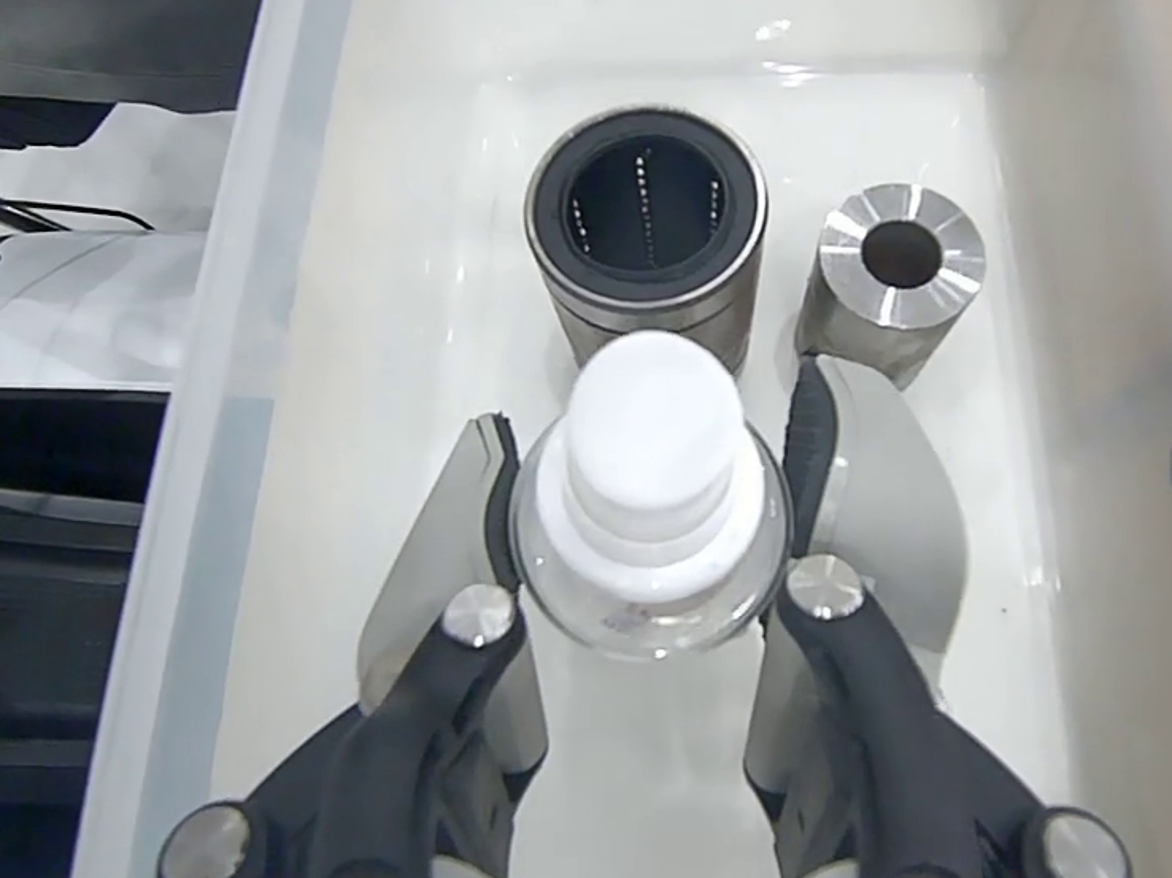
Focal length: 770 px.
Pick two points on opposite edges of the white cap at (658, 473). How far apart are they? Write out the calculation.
Actual span ≈ 3.2 cm
Opposite edges: (605, 589), (712, 357)
Span in pixels = √((712 − 605)² + (589 − 357)²) = 255 px
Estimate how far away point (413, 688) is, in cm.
8.0
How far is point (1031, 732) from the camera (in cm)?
19.1
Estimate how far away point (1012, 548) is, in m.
0.20
